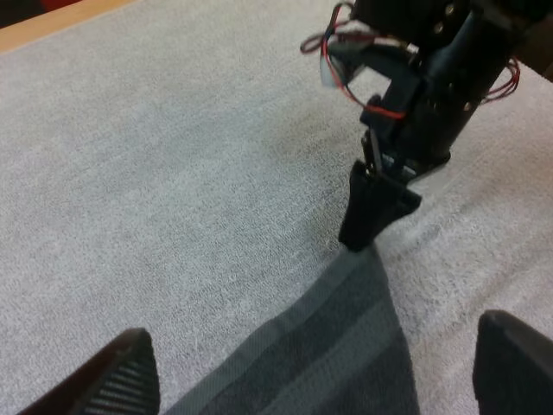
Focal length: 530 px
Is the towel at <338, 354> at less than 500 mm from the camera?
yep
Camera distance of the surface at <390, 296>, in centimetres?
roughly 41.8 cm
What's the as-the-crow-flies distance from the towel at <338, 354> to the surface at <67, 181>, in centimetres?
roughly 26.4 cm
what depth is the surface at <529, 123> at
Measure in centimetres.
roughly 55.7 cm
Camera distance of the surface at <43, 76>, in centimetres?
roughly 50.8 cm
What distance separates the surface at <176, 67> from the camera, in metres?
roughly 0.539 m
